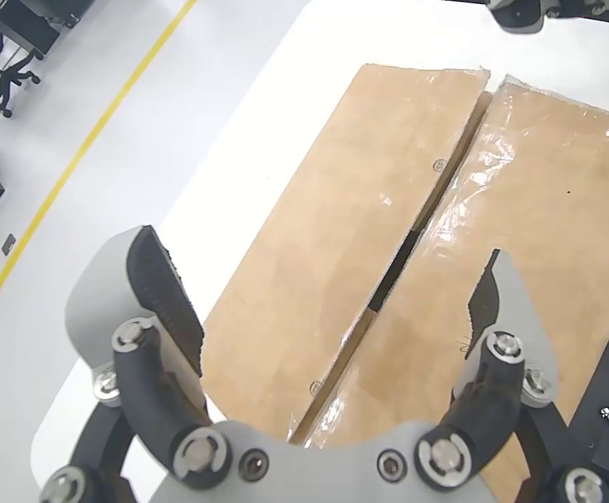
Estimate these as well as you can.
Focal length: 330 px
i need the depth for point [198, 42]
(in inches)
About 72.7 inches
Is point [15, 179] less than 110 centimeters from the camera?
No
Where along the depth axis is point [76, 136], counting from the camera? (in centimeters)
About 203.9 centimeters
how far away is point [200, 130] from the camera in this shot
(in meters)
About 1.587 meters
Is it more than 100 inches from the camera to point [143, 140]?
No
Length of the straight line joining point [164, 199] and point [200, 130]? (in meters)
About 0.378 meters
